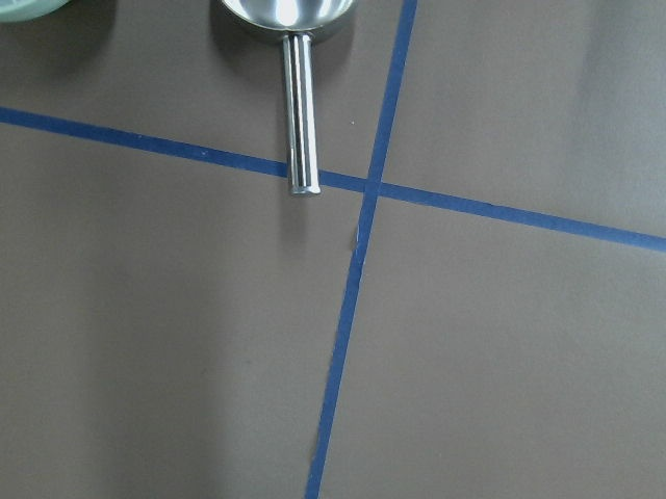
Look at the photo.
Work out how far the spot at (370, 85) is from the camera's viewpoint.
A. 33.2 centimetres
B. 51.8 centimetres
A
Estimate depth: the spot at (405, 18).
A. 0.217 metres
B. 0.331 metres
B
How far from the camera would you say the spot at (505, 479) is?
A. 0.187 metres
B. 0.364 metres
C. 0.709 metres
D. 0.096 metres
B
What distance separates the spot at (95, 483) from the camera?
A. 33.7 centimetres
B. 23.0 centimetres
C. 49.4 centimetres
A
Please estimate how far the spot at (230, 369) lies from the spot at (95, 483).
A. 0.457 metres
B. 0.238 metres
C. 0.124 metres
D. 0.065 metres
C
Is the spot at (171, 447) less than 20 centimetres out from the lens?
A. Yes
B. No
B
